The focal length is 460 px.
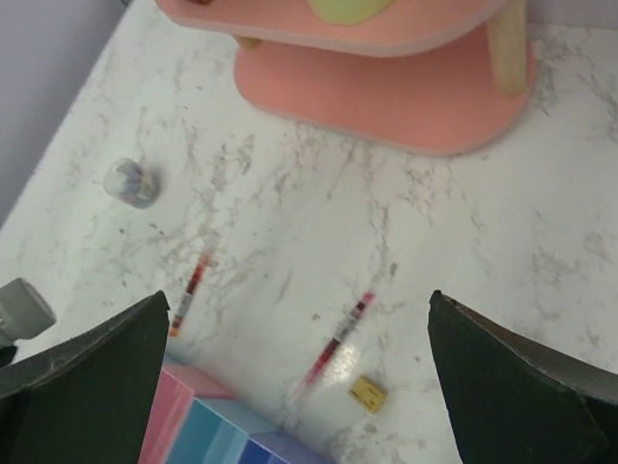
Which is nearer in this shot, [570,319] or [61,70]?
[570,319]

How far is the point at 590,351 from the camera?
1.293 ft

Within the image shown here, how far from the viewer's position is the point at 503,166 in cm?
48.0

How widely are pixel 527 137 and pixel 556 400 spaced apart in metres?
0.464

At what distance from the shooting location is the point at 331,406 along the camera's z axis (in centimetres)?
47.0

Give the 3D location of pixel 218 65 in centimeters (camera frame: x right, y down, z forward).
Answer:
(-14.0, -25.8, 71.5)

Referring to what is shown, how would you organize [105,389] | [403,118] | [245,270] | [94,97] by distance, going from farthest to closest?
[94,97] → [245,270] → [403,118] → [105,389]

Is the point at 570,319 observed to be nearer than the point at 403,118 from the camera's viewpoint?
Yes

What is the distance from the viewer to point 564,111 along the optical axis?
1.551 ft

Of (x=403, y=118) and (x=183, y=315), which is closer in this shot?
(x=403, y=118)

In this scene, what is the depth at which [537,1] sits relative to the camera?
1.618ft

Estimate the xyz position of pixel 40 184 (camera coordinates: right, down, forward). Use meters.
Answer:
(-0.479, -0.085, 0.811)

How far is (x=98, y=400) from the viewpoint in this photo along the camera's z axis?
3.85 inches

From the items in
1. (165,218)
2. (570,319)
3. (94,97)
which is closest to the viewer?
(570,319)

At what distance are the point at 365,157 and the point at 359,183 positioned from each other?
0.034 m

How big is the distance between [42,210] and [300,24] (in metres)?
0.612

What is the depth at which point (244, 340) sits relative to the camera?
0.536m

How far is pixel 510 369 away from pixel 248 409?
45.8 centimetres

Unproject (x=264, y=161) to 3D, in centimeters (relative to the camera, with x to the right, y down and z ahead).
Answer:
(-5.9, -9.3, 61.4)

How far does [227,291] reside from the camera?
569 mm

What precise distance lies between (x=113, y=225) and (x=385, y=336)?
453 mm

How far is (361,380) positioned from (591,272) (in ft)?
0.768

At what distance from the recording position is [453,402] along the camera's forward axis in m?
0.124
